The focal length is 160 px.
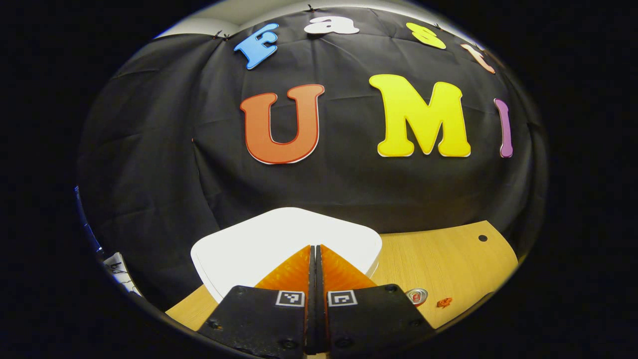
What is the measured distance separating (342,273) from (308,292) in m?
0.032

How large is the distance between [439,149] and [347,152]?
1.008 feet

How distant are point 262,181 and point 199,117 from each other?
433 millimetres

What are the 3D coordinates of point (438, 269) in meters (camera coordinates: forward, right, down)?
(0.316, 0.372, 0.304)

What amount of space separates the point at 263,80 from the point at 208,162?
1.396 feet

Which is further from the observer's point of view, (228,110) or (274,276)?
(228,110)

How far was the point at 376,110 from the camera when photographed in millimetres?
404

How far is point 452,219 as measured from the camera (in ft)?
1.498

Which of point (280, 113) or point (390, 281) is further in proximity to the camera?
point (280, 113)

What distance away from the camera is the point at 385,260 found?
1.404 feet

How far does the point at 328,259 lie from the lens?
11.9 cm

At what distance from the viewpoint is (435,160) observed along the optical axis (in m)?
0.403

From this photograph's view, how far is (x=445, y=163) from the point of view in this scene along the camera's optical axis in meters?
0.396

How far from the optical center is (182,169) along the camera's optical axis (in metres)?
0.451

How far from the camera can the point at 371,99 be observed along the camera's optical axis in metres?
0.397

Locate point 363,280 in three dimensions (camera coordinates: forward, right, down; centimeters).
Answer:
(8.2, 2.9, 7.2)

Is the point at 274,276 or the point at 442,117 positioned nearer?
the point at 274,276
